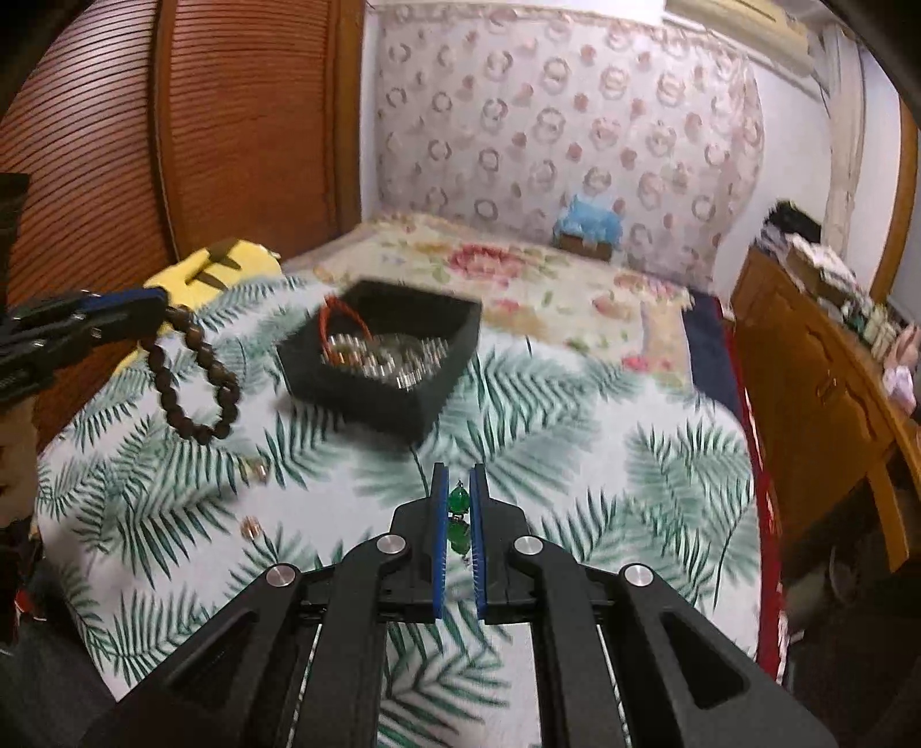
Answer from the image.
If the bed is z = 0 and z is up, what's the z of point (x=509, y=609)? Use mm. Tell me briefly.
Point (x=509, y=609) is 131 mm above the bed.
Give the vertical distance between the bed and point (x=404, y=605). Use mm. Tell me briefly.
Relative to the bed, the height of point (x=404, y=605) is 132 mm.
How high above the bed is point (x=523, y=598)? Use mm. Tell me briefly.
Measured up from the bed, point (x=523, y=598) is at 132 mm.
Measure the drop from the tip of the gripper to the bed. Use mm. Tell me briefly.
The fingertips are 95 mm off the bed.
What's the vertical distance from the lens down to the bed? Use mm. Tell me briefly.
The lens's height over the bed is 211 mm.
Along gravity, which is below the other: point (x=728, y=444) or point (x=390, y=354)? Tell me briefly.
Of point (x=728, y=444) and point (x=390, y=354), point (x=728, y=444) is lower.
